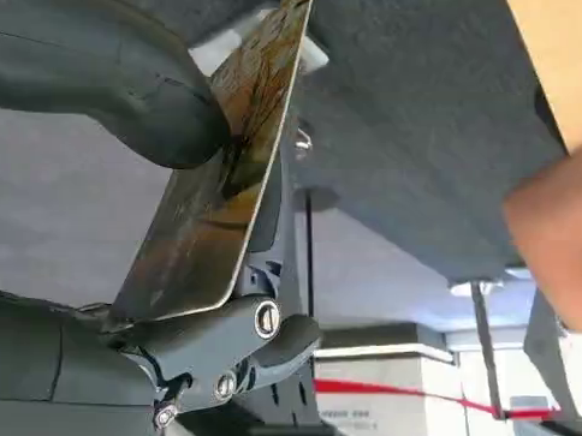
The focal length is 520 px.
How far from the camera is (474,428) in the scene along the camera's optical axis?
5.985 meters

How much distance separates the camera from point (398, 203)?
103.76 inches

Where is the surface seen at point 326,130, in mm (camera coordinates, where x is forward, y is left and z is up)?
(1943, -123, 323)

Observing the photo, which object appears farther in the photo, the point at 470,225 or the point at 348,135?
the point at 470,225

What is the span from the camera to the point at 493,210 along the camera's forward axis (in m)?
2.765

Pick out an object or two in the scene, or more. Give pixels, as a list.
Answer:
- brown patterned card [226,178]

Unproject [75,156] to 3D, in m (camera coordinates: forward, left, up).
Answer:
(2.053, 0.896, 0.255)

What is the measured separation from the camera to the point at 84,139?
193.0cm

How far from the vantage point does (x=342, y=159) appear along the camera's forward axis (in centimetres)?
215.4

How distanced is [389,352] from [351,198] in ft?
11.667

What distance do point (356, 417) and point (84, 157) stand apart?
4.625m

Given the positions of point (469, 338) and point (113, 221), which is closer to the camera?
point (113, 221)

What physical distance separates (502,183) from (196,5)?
1.653m

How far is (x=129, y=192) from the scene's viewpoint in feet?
7.935

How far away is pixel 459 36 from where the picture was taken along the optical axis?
1498 mm

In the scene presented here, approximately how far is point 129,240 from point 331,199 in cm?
130.0

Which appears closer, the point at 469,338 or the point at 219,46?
the point at 219,46

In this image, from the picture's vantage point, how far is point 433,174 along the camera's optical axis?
2.333m
